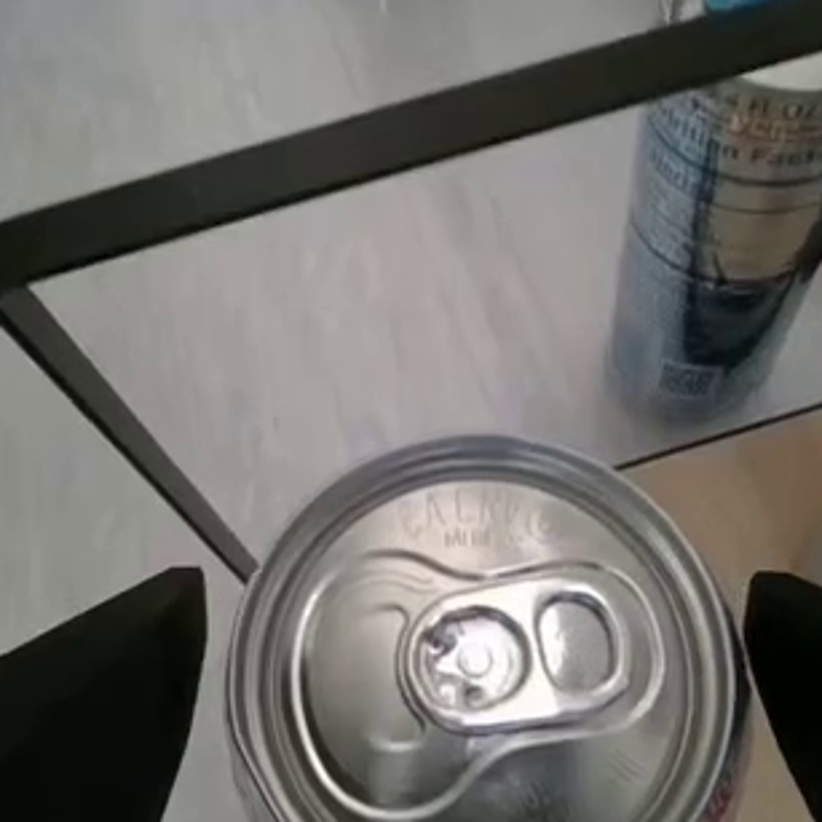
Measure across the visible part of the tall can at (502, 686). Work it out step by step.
True span ≈ 5.8 cm
Opposite edges: (228, 686), (748, 686)
Apparent span = 748 - 228 = 520 px
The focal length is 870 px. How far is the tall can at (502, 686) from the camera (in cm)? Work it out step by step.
Depth = focal length · true span / apparent span = 870 · 5.8 / 520 = 9.7 cm
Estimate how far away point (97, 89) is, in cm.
40.1
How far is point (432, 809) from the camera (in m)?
0.09
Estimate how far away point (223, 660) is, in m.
0.27
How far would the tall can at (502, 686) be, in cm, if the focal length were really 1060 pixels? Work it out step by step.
Depth = focal length · true span / apparent span = 1060 · 5.8 / 520 = 11.8 cm
